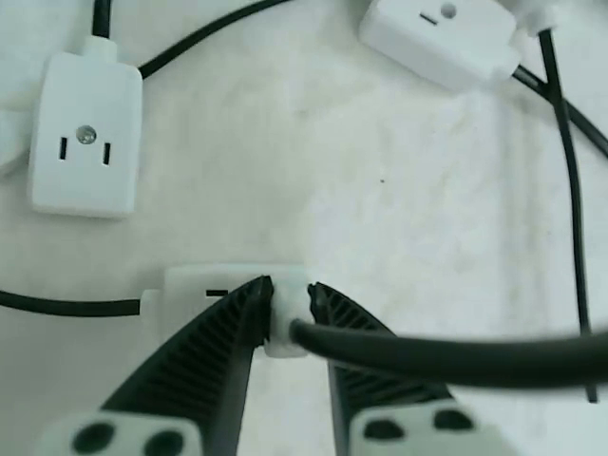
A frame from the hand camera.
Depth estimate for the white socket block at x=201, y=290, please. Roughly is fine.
143mm

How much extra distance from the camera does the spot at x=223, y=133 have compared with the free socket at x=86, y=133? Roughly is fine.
24mm

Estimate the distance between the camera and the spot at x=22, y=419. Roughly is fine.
145mm

